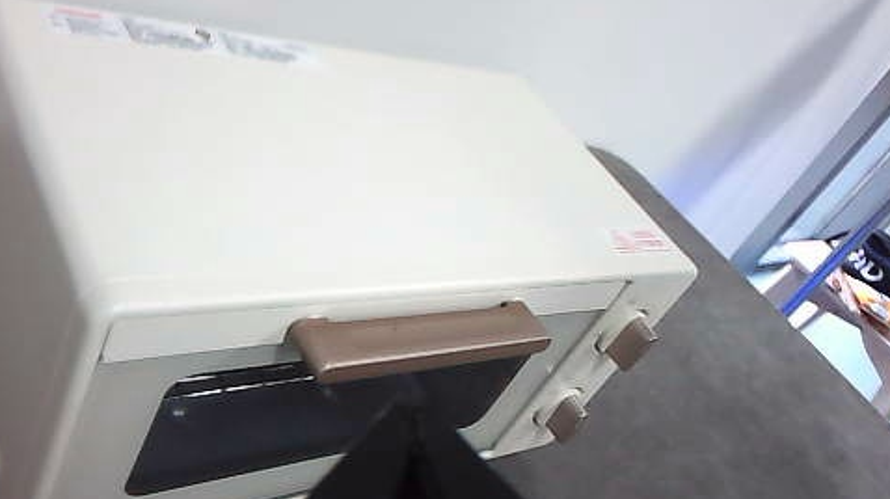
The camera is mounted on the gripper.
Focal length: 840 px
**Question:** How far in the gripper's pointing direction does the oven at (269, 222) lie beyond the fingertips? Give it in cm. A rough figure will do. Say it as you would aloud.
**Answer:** twenty-four centimetres

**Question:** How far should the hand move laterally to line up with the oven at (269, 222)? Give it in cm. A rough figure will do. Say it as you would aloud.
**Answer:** six centimetres to the left

